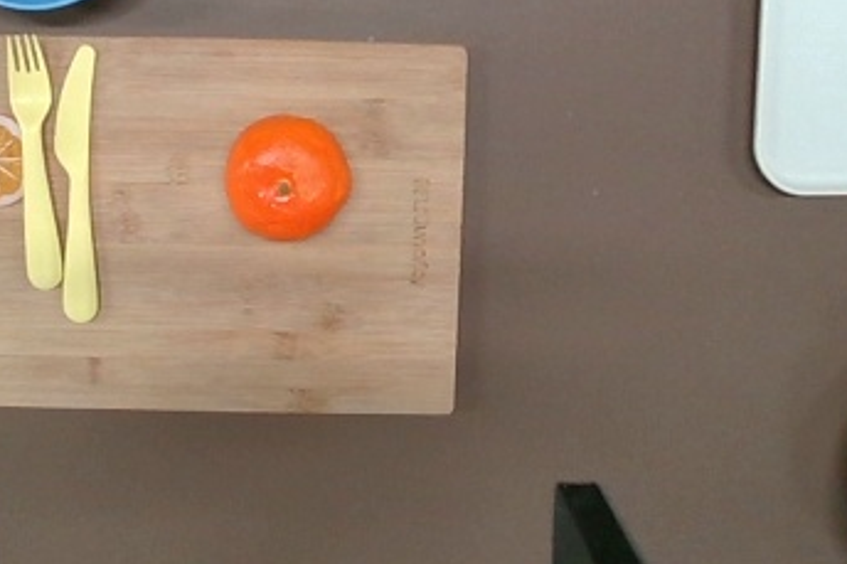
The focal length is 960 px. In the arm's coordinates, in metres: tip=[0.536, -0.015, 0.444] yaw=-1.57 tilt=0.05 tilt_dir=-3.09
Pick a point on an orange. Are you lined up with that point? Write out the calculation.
Orange: at (286, 176)
Spot straight below the gripper: (315, 159)
Gap right in the picture ~ -0.017 m
Gap up in the picture ~ -0.009 m
Picture right, in the arm's axes = (cos(yaw), sin(yaw)) = (cos(-1.57), sin(-1.57)) = (0.001, -1.000)
Picture up, in the arm's axes = (-sin(yaw), cos(yaw)) = (1.000, 0.001)
Move = gap right * picture right + gap up * picture up = -0.017 * (0.001, -1.000) + (-0.009) * (1.000, 0.001) = (-0.009, 0.017) m
Goal = tip + move = (0.536, -0.015) + (-0.009, 0.017) = (0.527, 0.002) m
Distance to move = sqrt((-0.009)**2 + 0.017**2) = 0.019 m
Lined up (within 0.02 m)? 0.019 < 0.02, so yes
